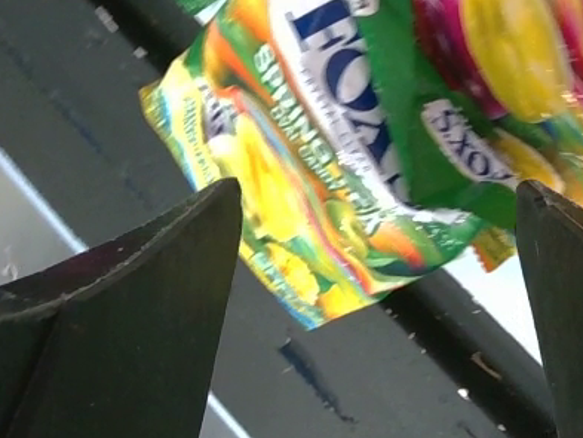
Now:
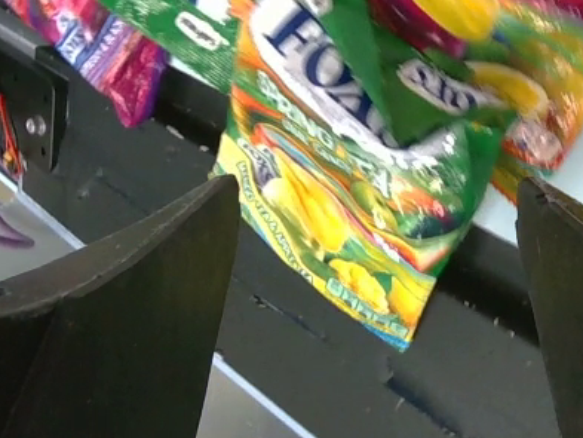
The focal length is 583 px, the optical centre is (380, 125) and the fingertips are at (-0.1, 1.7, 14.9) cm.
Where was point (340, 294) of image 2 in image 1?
[264, 268]
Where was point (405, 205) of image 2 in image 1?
[384, 246]
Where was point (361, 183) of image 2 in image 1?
[341, 203]
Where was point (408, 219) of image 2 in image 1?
[381, 257]
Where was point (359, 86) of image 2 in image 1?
[382, 117]
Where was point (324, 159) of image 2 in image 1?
[306, 163]
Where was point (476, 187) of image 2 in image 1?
[460, 250]
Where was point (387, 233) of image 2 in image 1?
[349, 255]
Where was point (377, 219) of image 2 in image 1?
[344, 238]
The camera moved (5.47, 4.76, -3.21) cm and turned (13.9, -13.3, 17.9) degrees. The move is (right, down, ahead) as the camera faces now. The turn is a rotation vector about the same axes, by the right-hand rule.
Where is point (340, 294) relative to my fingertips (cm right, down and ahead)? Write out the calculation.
Match in image 1: (264, 268)
Lens distortion: small
Corrected for the turn = (264, 268) rotated by (-13.9, 13.3, -17.9) degrees = (472, 437)
Disparity in y = 437 − 294 = 143 px
Pixels from centre = 437 − 125 = 312 px
Depth = (focal length × move down − pixels from centre × move ahead) / disparity = (583 × 4.76 − 312 × (-3.21)) / 143 = (2775.08 − (-1001.52)) / 143 = 3776.6 / 143 = 26.4 cm
Right of the camera = (x − centre x) × depth / focal length = (340 − 380) × 26.4 / 583 = -1.8 cm
Down from the camera = (y − centre y) × depth / focal length = (294 − 125) × 26.4 / 583 = 7.7 cm
Offset = (right, down, depth) − fingertips = (-1.8, 7.7, 26.4) − (-0.1, 1.7, 14.9) = (-1.7, 6.0, 11.5) cm
If I closed now, would that point be between the fingertips? no
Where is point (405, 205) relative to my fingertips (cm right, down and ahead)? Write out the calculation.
Match in image 1: (384, 246)
Lens distortion: small
Corrected for the turn = (384, 246) rotated by (-13.9, 13.3, -17.9) degrees = (593, 380)
Disparity in x = 593 − 405 = 188 px
Pixels from centre = 593 − 380 = 213 px
Depth = (focal length × move right − pixels from centre × move ahead) / disparity = (583 × 5.47 − 213 × (-3.21)) / 188 = (3189.01 − (-683.73)) / 188 = 3872.74 / 188 = 20.6 cm
Right of the camera = (x − centre x) × depth / focal length = (405 − 380) × 20.6 / 583 = 0.9 cm
Down from the camera = (y − centre y) × depth / focal length = (205 − 125) × 20.6 / 583 = 2.8 cm
Offset = (right, down, depth) − fingertips = (0.9, 2.8, 20.6) − (-0.1, 1.7, 14.9) = (1.0, 1.1, 5.7) cm
If I closed now, would that point be between the fingertips? no
